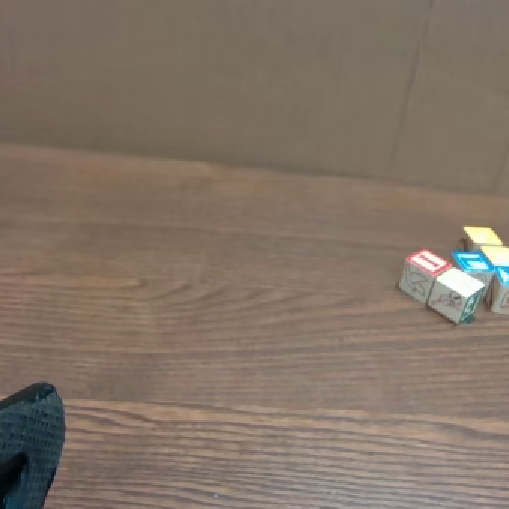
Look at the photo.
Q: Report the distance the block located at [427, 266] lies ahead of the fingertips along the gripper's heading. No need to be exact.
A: 28 cm
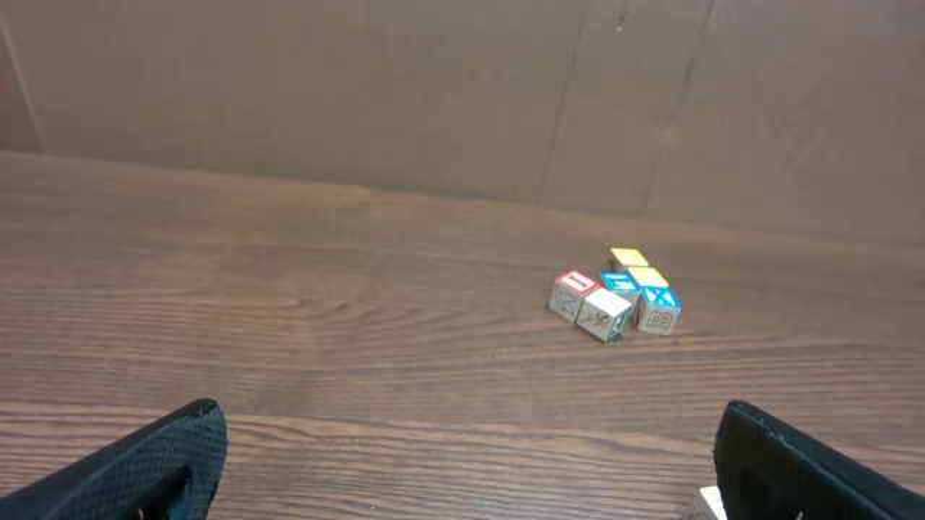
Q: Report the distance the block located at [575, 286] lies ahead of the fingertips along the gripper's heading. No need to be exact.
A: 28 cm
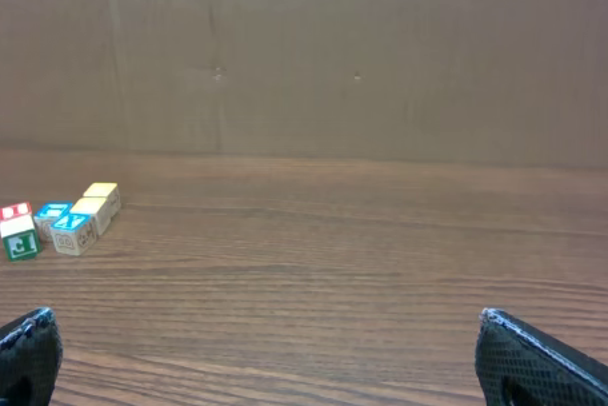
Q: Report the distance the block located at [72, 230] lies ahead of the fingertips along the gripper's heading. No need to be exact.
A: 29 cm
